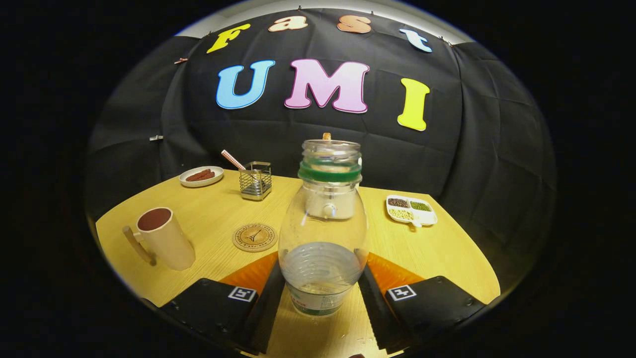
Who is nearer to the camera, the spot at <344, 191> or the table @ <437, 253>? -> spot at <344, 191>
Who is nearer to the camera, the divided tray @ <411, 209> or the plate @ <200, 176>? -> divided tray
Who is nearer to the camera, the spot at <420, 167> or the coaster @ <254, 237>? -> coaster @ <254, 237>
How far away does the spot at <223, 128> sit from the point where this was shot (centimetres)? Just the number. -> 68.8
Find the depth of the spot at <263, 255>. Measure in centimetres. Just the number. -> 23.9
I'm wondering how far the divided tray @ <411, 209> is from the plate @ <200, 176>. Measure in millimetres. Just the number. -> 779
